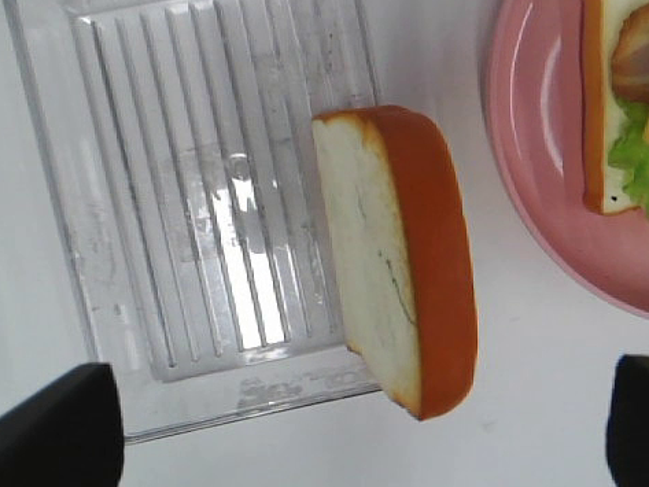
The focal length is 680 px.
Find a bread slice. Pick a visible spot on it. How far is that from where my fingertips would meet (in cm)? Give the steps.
Where the fingertips would meet: pixel (363, 407), depth ≈ 12.1 cm
Bread slice: pixel (391, 198), depth ≈ 18.9 cm
Forward = object depth − fingertip depth = 18.9 − 12.1 = 6.8 cm
Right of the fingertips ≈ 0.8 cm
Down from the fingertips ≈ -4.0 cm
Distance = √(forward² + right² + down²) = √(6.8² + 0.8² + (-4.0)²) = 7.9 cm
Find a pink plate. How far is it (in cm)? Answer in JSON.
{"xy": [618, 255], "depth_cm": 32.0}
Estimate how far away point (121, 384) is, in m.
0.322
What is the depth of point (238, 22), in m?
0.306
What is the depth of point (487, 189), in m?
0.322
